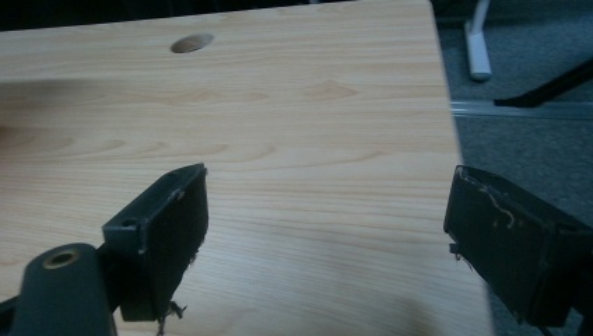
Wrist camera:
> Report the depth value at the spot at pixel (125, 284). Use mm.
66 millimeters
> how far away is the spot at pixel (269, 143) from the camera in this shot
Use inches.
7.8 inches
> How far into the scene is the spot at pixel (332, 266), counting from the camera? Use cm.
13.4 centimeters
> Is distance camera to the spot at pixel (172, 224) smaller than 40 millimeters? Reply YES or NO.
NO
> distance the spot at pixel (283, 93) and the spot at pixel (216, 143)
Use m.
0.068 meters
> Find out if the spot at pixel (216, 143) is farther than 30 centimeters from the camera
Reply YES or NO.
NO
